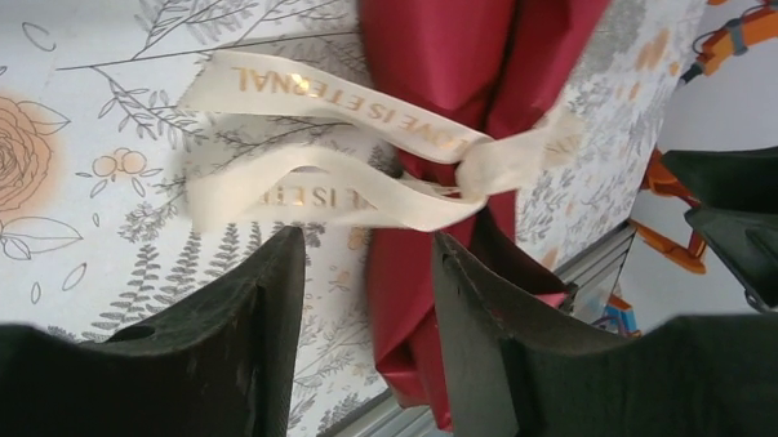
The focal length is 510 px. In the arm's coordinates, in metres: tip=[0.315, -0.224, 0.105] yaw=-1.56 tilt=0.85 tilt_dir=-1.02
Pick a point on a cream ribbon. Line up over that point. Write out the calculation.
Cream ribbon: pixel (262, 187)
Spot straight below the gripper: (207, 146)
Offset right in the picture: about 0.017 m
Offset up in the picture: about -0.021 m
Picture right, in the arm's axes = (cos(yaw), sin(yaw)) = (cos(-1.56), sin(-1.56)) = (0.011, -1.000)
Picture up, in the arm's axes = (-sin(yaw), cos(yaw)) = (1.000, 0.011)
Move = offset right * picture right + offset up * picture up = 0.017 * (0.011, -1.000) + (-0.021) * (1.000, 0.011) = (-0.021, -0.017) m
Target = tip + move = (0.315, -0.224) + (-0.021, -0.017) = (0.294, -0.241) m
Length of the move = sqrt((-0.021)^2 + (-0.017)^2) = 0.027 m
Lined up already (within 0.02 m)? 0.027 >= 0.02, so no
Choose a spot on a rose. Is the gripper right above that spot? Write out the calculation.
Rose: pixel (1, 152)
Spot straight below the gripper: (207, 146)
Offset right in the picture: about -0.070 m
Offset up in the picture: about 0.020 m
Picture right, in the arm's axes = (cos(yaw), sin(yaw)) = (cos(-1.56), sin(-1.56)) = (0.011, -1.000)
Picture up, in the arm's axes = (-sin(yaw), cos(yaw)) = (1.000, 0.011)
Move = offset right * picture right + offset up * picture up = -0.070 * (0.011, -1.000) + 0.020 * (1.000, 0.011) = (0.019, 0.070) m
Target = tip + move = (0.315, -0.224) + (0.019, 0.070) = (0.334, -0.154) m
Length of the move = sqrt(0.019^2 + 0.070^2) = 0.073 m
Lined up (within 0.02 m)? 0.073 >= 0.02, so no
